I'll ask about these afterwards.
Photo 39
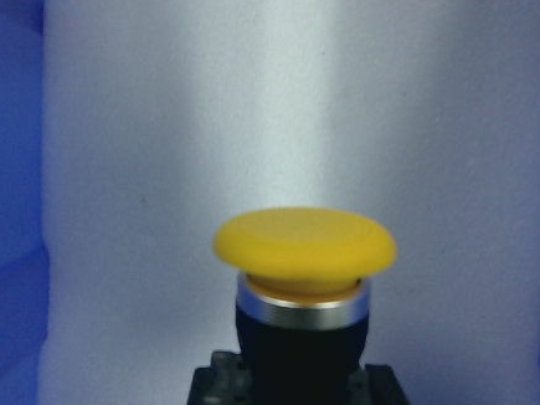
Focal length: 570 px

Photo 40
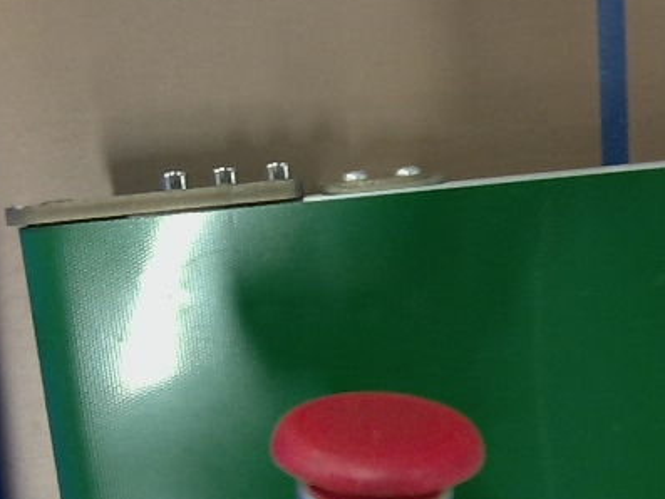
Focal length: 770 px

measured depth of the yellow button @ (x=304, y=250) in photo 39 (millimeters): 132
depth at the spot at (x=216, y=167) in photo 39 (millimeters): 195
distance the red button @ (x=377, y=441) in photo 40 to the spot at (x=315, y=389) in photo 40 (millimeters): 63
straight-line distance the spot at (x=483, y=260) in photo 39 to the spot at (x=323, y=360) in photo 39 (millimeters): 96
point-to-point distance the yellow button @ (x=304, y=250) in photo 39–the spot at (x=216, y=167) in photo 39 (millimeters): 71
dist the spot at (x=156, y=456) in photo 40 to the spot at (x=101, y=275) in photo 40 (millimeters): 52
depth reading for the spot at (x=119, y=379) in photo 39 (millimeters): 201
